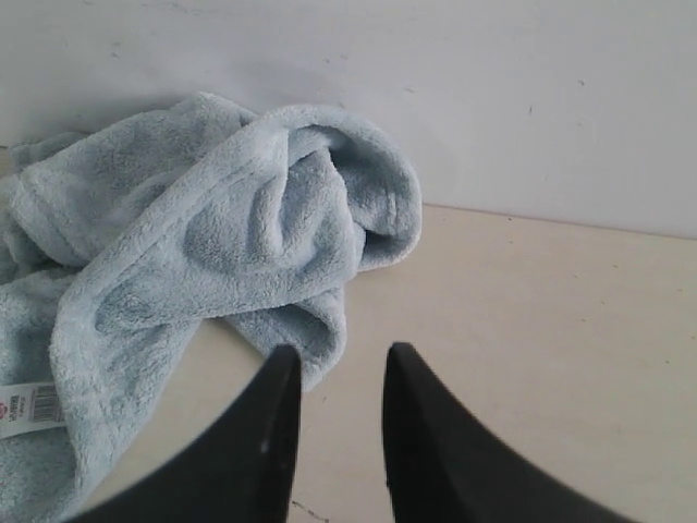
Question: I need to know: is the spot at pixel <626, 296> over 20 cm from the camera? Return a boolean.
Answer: true

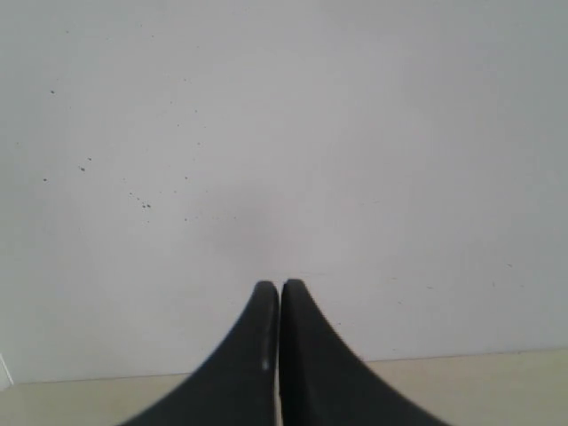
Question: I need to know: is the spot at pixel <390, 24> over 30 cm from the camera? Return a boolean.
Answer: true

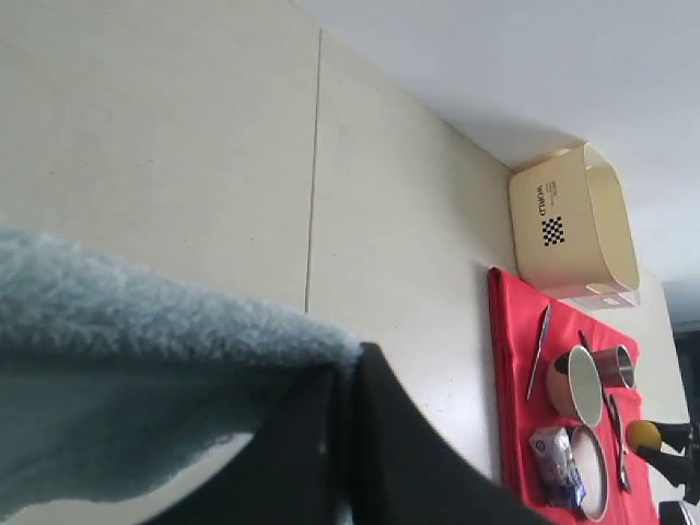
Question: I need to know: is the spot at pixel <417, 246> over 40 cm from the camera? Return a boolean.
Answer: true

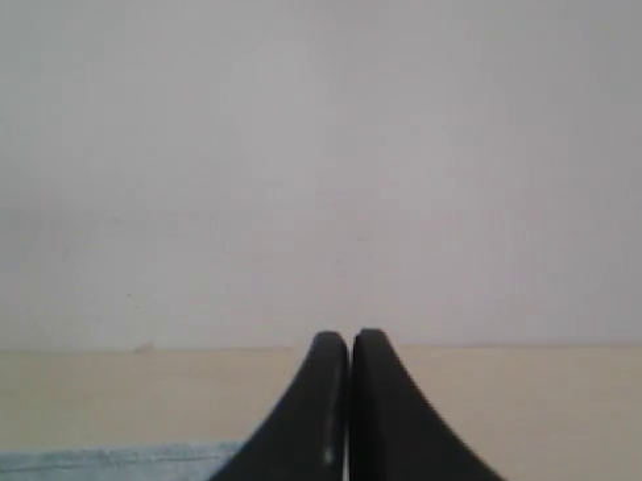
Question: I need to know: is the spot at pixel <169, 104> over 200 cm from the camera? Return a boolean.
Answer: false

